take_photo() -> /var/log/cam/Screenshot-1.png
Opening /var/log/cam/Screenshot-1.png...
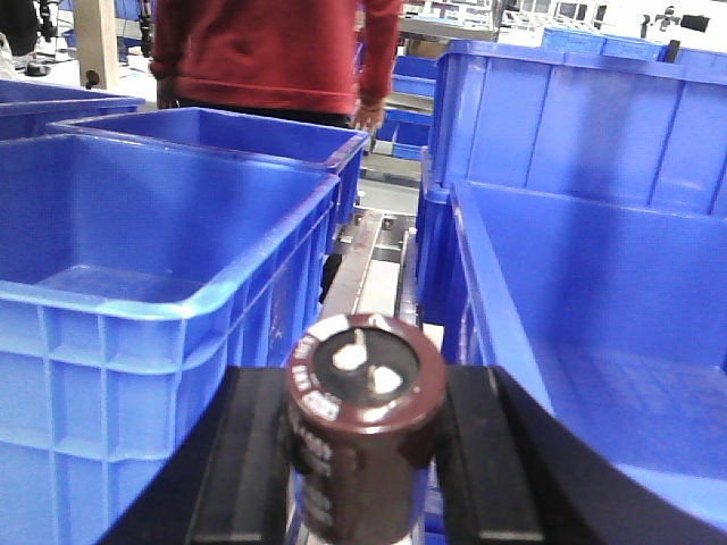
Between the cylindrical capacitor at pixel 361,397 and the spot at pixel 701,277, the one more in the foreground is the cylindrical capacitor at pixel 361,397.
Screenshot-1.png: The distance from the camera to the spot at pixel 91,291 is 63.1 centimeters.
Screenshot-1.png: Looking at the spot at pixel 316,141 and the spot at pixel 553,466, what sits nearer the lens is the spot at pixel 553,466.
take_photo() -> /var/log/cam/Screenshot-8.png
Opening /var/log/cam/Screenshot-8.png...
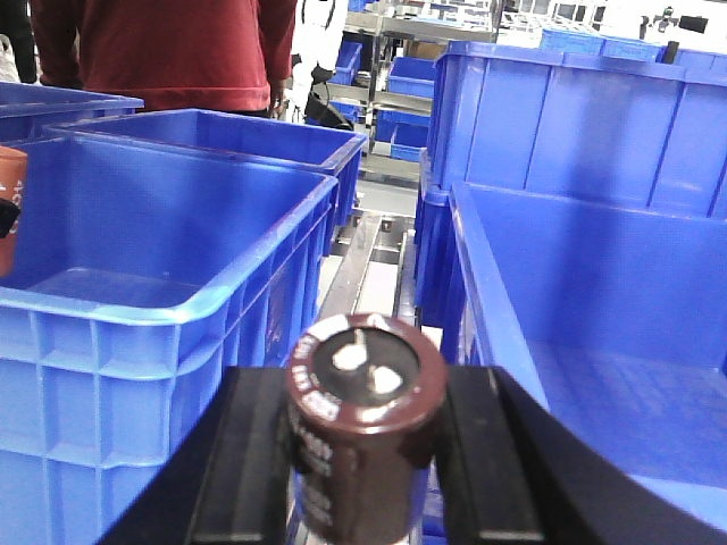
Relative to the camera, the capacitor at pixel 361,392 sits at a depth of 9.4 centimeters.
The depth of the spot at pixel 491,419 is 9.6 centimeters.
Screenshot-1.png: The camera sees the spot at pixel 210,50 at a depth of 114.2 centimeters.
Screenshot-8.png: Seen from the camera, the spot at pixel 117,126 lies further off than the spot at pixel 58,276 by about 17.1 centimeters.
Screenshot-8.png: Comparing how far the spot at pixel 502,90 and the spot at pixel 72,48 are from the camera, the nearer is the spot at pixel 502,90.
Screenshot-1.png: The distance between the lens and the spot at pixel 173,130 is 98.3 centimeters.
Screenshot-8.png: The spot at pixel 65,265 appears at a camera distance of 66.1 centimeters.
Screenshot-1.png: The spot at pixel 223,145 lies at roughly 106.1 centimeters from the camera.
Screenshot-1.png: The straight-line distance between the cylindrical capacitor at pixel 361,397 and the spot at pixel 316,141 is 97.1 centimeters.
